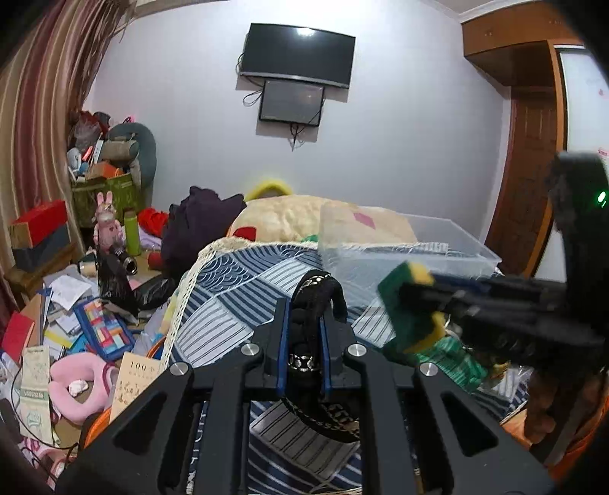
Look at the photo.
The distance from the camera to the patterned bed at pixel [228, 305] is 256 mm.
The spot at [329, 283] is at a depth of 125 mm.
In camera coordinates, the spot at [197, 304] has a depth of 256 mm.
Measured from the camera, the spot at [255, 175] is 1533 mm away.
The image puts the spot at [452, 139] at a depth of 1539 mm.
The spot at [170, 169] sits 1416 mm from the camera.
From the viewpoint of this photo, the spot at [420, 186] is 1693 mm away.
